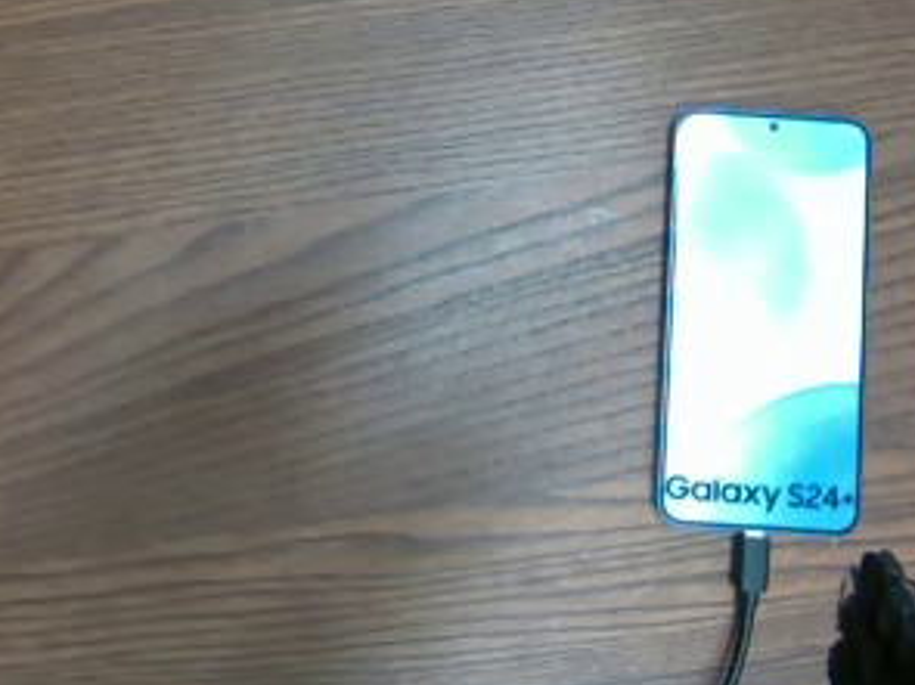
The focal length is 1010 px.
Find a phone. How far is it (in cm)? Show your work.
Location: (773, 172)
Edge pixels: (758, 527), (769, 112)
Apparent size = √((769 - 758)² + (527 - 112)²) = 415 px
Physical size ≈ 15.8 cm
Distance = focal length · physical size / apparent size = 1010 · 15.8 / 415 = 38.5 cm
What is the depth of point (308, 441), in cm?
38.7
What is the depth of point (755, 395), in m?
0.380
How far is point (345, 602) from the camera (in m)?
0.381
